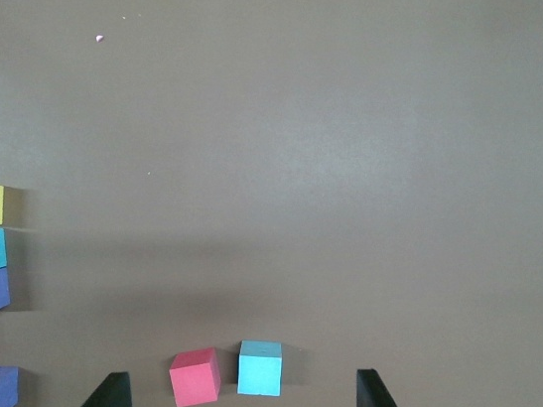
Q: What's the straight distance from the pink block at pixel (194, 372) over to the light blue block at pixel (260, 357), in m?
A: 0.098
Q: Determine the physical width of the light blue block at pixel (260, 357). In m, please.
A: 0.060
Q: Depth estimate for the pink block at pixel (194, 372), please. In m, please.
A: 0.549
